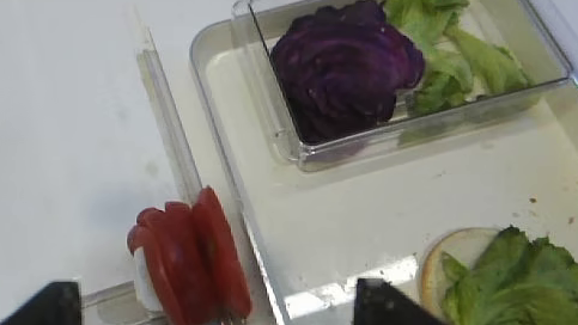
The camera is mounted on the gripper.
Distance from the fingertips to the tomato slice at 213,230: 0.218m.
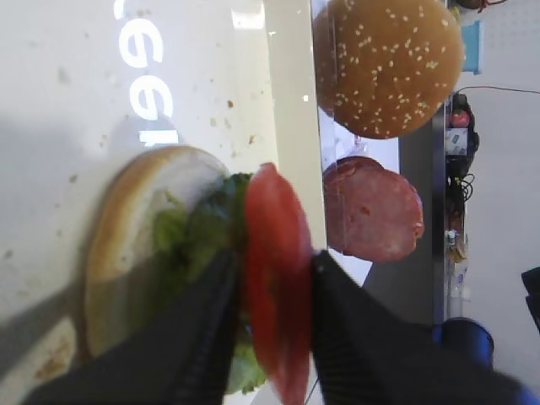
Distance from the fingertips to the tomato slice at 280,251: 0.020m.
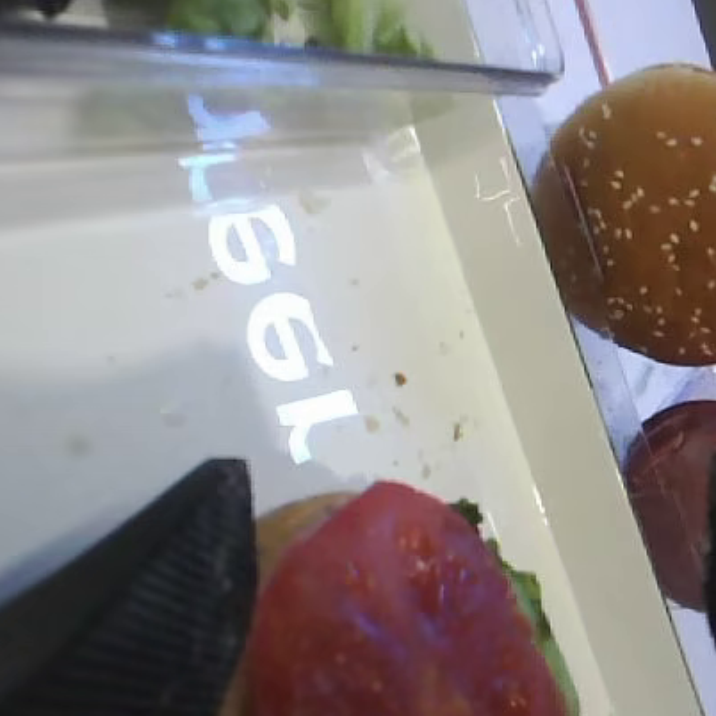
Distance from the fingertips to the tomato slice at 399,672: 0.037m.
